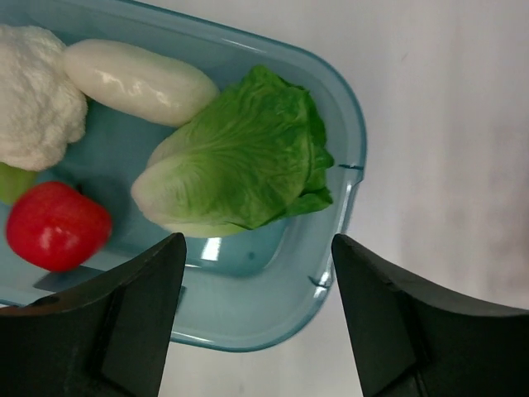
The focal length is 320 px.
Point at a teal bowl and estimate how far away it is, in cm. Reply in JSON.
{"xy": [273, 310], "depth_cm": 29.2}
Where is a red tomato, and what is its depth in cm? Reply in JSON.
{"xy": [54, 225], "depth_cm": 26.6}
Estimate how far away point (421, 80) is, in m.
0.33
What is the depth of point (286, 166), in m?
0.22
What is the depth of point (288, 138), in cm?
21.9
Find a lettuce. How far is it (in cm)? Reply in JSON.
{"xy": [240, 153], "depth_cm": 22.7}
